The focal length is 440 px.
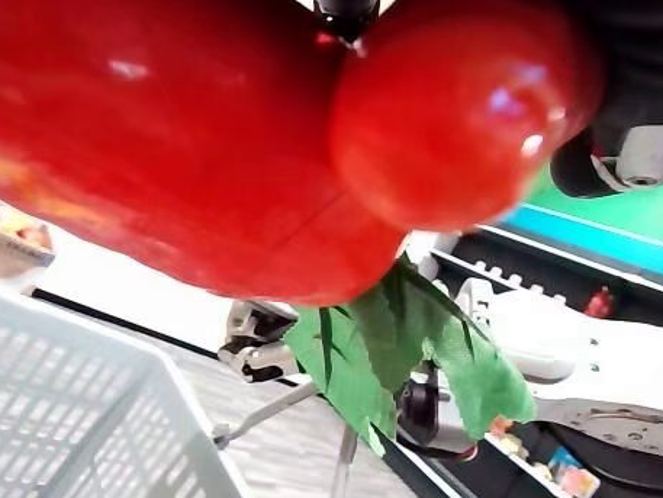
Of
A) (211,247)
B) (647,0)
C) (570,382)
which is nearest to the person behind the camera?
(647,0)

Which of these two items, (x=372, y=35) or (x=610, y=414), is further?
(x=610, y=414)

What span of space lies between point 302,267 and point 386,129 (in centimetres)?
2.7

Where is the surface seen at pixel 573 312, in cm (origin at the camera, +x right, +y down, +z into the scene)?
(13.7, 3.6, 25.7)

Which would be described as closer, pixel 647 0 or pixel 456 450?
pixel 647 0

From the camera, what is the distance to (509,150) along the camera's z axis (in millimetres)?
53

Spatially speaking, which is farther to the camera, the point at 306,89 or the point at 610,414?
the point at 610,414

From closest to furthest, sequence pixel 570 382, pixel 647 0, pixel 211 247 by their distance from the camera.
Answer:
pixel 647 0
pixel 211 247
pixel 570 382

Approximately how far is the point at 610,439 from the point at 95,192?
279 millimetres

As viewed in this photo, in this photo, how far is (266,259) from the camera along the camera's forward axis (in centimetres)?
7.0

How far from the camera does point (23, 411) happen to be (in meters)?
0.280

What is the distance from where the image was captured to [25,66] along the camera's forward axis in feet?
0.168

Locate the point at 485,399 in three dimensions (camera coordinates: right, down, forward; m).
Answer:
(0.043, 0.042, 0.126)

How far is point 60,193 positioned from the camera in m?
0.062

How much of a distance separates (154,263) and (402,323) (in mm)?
62

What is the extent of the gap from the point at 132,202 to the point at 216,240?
13mm

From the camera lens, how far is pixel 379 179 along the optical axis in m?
0.058

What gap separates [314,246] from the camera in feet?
0.229

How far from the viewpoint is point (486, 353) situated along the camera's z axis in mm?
119

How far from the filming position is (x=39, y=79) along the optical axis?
5.2 centimetres

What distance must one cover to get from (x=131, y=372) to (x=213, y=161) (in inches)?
11.55

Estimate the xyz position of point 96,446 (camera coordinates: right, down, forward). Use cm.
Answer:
(-16.7, 14.0, 31.0)
